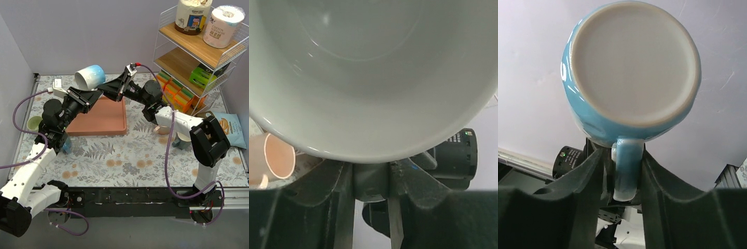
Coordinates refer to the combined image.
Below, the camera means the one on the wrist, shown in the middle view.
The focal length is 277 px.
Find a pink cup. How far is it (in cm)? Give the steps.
Position in the image: (260, 157)
Edges: (252, 136), (267, 180)
Apparent span = sqrt((267 - 252)^2 + (180 - 136)^2) = 46 px
Real span ≈ 8.2 cm
Depth = focal length * real span / apparent span = 277 * 8.2 / 46 = 49.4 cm
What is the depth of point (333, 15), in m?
0.13
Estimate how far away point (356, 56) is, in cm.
13.5
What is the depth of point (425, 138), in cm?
9.4
